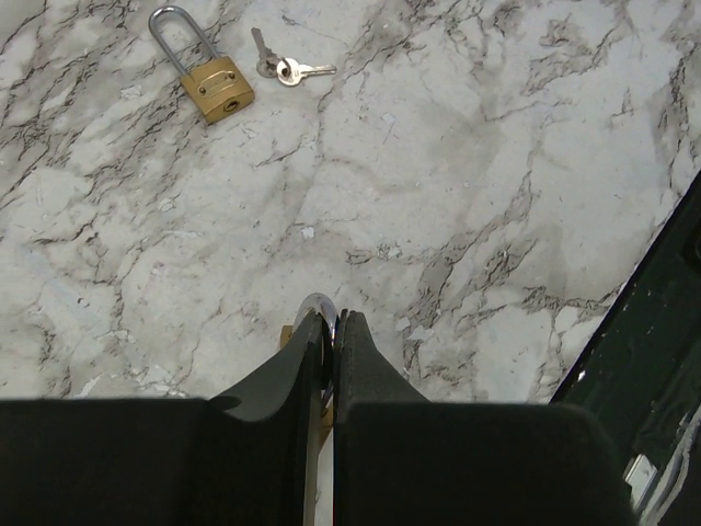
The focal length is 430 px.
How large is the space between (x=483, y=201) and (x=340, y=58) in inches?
4.65

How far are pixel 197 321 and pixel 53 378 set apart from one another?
6.7 cm

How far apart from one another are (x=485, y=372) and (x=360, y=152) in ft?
0.440

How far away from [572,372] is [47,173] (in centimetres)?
28.8

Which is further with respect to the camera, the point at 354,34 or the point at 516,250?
the point at 354,34

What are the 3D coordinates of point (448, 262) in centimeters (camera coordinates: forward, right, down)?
(22.9, 5.0, -0.3)

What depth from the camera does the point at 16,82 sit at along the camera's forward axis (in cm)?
22.3

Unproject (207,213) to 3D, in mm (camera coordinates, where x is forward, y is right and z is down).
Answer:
(220, -75, -29)

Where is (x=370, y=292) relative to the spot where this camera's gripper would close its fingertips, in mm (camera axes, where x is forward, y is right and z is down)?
(71, 15, -7)

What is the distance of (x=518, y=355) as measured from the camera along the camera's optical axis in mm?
222

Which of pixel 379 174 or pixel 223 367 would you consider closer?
pixel 223 367

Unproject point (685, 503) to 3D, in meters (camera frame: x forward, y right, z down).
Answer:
(0.210, 0.163, 0.116)

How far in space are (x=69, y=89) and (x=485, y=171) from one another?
0.231 m

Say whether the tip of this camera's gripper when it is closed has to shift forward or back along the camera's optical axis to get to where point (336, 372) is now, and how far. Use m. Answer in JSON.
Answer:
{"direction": "back", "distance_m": 0.056}

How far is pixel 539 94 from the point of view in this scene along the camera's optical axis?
0.262 metres

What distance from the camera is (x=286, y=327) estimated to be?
8.13 inches

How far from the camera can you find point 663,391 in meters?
0.227

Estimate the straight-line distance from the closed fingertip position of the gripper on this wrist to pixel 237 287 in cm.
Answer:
8.2

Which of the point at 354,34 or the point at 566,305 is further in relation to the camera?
the point at 354,34

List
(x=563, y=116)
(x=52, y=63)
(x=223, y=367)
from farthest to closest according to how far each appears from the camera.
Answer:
(x=563, y=116)
(x=52, y=63)
(x=223, y=367)

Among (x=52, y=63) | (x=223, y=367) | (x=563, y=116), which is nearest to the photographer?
(x=223, y=367)

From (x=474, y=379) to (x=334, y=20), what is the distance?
0.728ft

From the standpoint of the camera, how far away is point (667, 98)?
27.4cm

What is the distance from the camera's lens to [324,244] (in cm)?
22.3

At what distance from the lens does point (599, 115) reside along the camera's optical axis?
264 millimetres

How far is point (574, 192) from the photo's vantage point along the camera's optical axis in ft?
0.817

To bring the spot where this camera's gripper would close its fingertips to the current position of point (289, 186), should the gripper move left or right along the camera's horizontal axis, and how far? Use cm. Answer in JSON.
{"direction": "left", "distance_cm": 2.7}
